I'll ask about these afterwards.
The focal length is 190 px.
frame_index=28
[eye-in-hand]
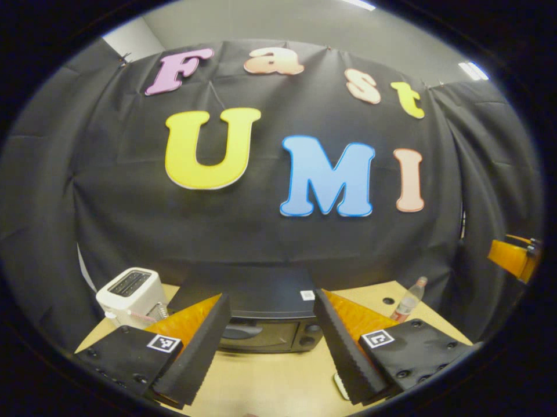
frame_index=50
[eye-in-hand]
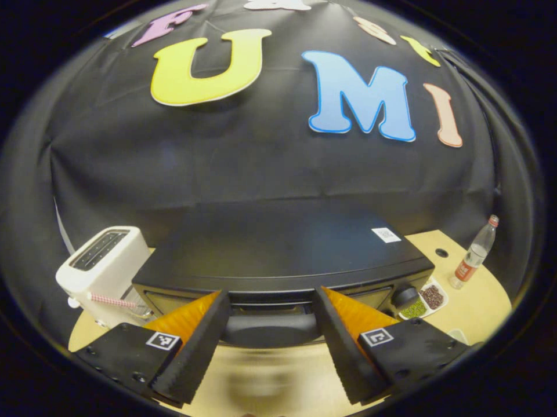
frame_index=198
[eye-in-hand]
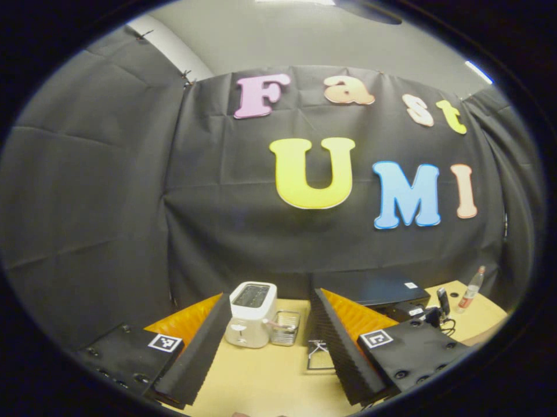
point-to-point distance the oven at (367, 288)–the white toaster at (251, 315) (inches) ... 13.4
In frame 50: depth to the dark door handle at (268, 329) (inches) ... 4.4
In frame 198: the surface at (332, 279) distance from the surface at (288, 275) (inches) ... 9.4
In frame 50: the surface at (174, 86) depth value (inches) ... 12.3
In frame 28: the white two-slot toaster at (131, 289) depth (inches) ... 13.4
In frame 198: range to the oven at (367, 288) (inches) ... 18.0
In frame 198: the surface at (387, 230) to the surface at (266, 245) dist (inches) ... 20.4
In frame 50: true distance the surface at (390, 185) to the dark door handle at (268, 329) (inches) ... 21.0
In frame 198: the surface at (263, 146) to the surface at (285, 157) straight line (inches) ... 4.6
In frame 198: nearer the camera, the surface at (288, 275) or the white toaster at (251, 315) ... white toaster at (251, 315)
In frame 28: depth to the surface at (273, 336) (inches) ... 12.4
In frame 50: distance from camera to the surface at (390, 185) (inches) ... 18.8
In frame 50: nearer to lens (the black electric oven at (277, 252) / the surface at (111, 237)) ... black electric oven at (277, 252)
